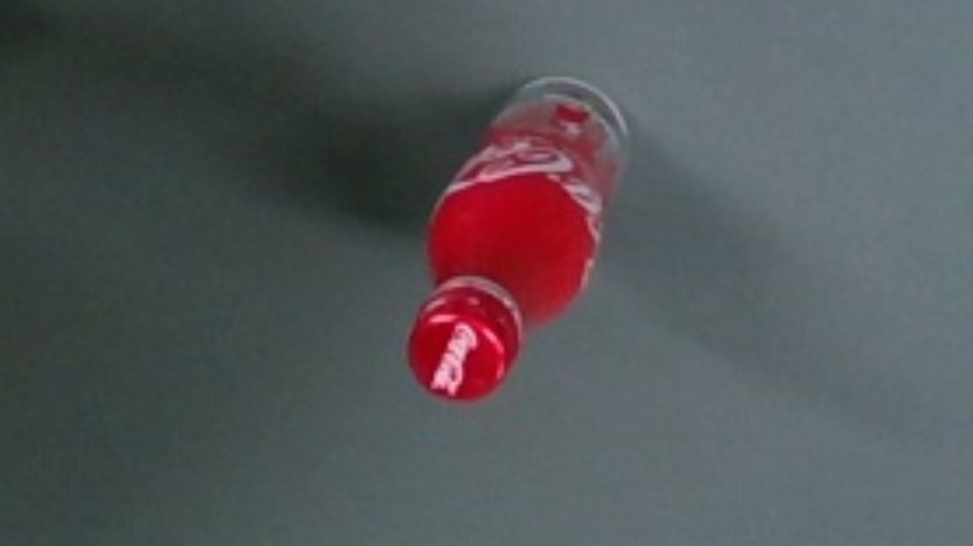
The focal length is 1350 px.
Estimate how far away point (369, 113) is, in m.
0.538
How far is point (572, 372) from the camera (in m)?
0.560
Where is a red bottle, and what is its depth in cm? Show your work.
Position in the image: (519, 208)
Endpoints: (436, 217), (594, 264)
Size in pixels = √((594 - 436)² + (264 - 217)²) = 165 px
Physical size ≈ 5.1 cm
Depth = focal length × physical size / size in pixels = 1350 × 5.1 / 165 = 41.7 cm
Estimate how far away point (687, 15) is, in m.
0.506
